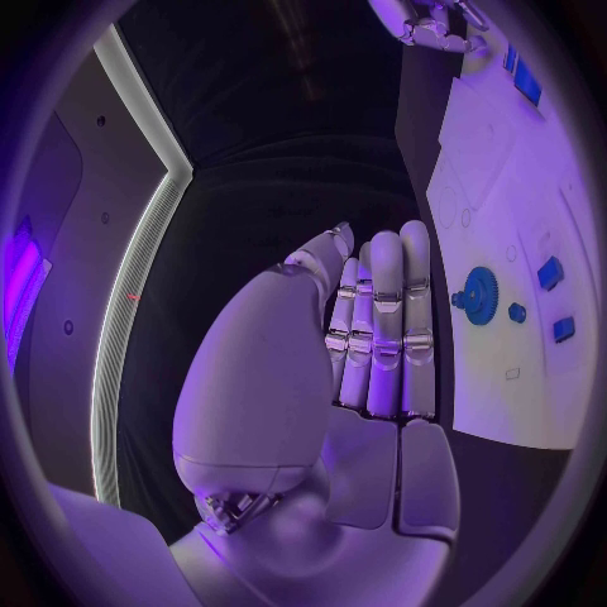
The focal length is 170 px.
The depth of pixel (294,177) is 93.9 cm.
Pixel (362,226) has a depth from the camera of 72.3 cm.
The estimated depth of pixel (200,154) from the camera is 141.3 cm.
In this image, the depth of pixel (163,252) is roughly 122.1 cm.
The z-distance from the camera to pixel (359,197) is 76.8 cm.
